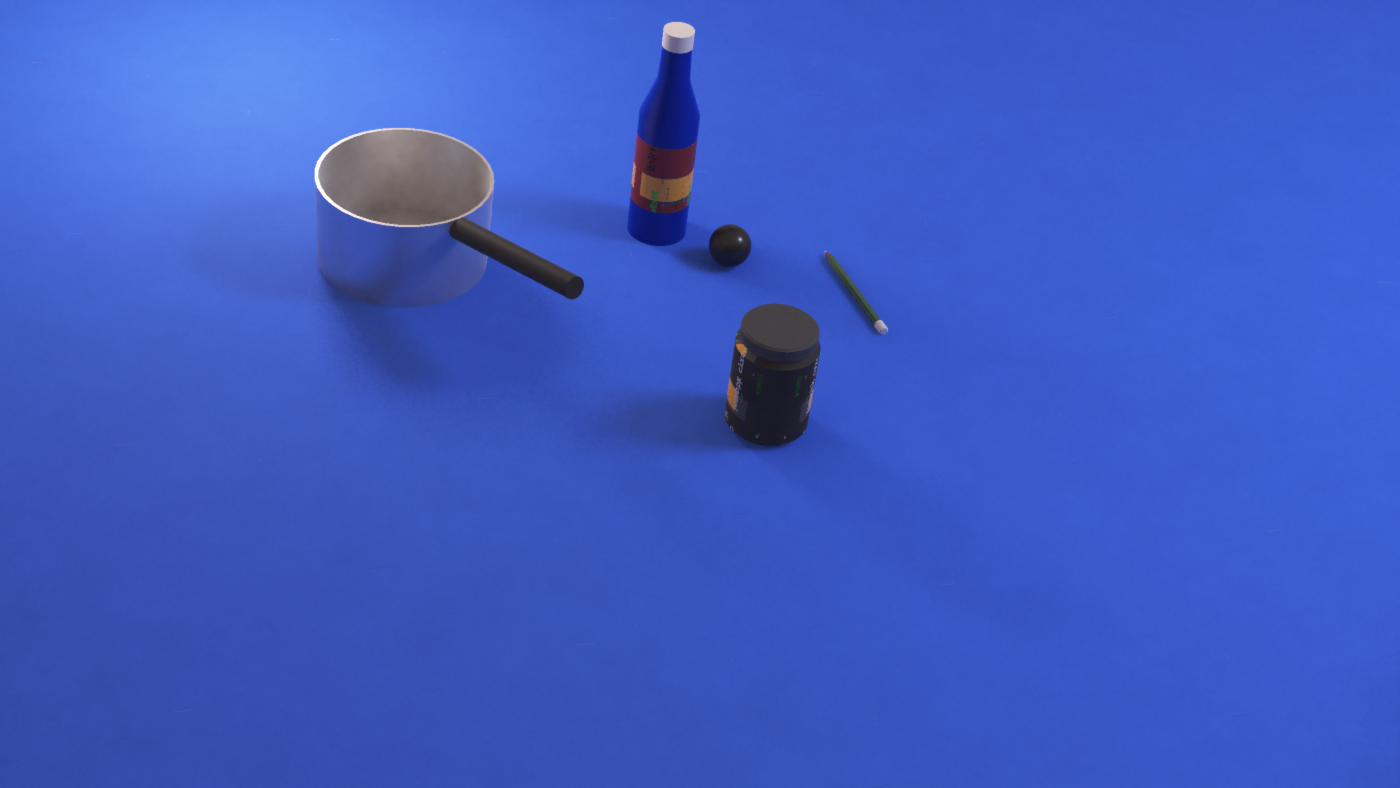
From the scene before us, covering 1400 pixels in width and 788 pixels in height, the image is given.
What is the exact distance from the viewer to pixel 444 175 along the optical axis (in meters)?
2.29

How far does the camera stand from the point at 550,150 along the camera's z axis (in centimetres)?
243.6

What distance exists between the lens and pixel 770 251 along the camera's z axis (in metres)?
2.33

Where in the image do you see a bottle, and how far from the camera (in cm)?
(666, 145), 224.5 cm

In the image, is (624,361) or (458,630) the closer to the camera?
(458,630)

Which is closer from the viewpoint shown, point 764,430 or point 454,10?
point 764,430

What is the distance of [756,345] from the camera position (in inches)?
79.78

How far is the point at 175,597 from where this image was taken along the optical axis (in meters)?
1.86

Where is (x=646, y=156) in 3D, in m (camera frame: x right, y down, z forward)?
(-0.052, -0.233, 2.261)

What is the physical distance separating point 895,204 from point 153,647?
96.6cm

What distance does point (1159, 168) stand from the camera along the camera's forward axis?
2.54 meters

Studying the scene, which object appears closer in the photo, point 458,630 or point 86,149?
point 458,630

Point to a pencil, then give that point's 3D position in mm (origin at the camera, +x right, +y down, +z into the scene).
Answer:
(856, 294), at (154, -98, 2277)

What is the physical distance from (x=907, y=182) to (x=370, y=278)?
2.016ft

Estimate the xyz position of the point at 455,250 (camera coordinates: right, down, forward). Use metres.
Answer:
(-0.231, -0.135, 2.176)

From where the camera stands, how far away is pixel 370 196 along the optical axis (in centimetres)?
229.7

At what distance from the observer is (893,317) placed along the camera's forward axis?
2.27 m

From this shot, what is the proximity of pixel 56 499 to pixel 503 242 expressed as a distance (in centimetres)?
46.0

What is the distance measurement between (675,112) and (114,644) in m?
0.76
